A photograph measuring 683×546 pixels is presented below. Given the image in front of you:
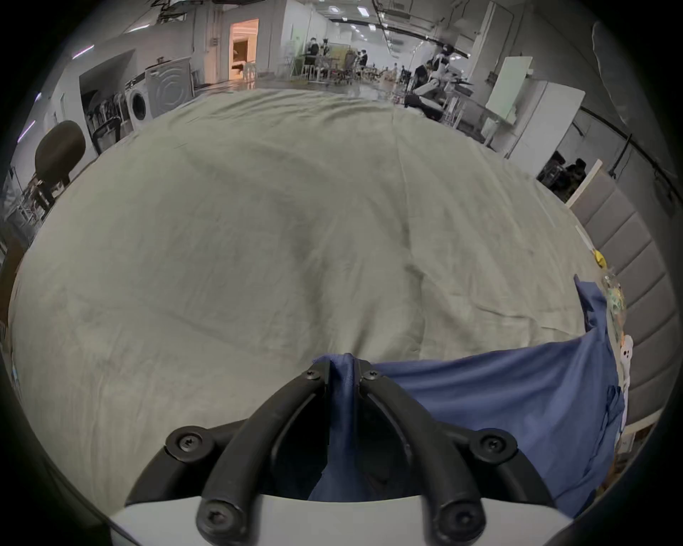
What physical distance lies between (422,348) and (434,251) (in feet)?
0.277

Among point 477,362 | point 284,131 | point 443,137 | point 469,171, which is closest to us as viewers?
point 477,362

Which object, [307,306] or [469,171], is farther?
[469,171]

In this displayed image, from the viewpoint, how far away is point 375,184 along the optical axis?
19.8 cm

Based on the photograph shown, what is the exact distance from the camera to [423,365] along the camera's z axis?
0.355 feet

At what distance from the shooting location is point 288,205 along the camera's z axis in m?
0.160

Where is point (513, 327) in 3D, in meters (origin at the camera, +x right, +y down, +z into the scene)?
(0.153, 0.048, 0.135)

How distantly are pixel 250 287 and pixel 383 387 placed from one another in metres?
0.094

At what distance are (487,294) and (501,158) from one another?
28.21 inches

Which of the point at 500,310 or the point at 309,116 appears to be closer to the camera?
the point at 500,310

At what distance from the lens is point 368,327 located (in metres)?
0.118

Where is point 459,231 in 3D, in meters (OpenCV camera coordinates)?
(0.120, -0.043, 0.183)

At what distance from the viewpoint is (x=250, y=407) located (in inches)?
3.29

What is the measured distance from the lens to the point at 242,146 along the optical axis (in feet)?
0.693

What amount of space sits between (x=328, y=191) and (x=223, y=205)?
96 mm

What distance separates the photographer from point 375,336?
11.5 cm

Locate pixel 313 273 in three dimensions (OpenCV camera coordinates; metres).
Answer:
(-0.018, 0.000, 0.131)

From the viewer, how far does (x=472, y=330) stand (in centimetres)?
12.7

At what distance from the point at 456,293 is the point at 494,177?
0.386 m

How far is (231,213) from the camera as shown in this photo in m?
0.147

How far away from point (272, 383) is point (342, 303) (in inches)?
2.46

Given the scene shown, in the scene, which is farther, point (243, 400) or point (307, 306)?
point (307, 306)

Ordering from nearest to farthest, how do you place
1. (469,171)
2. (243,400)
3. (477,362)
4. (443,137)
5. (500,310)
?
(243,400), (477,362), (500,310), (469,171), (443,137)
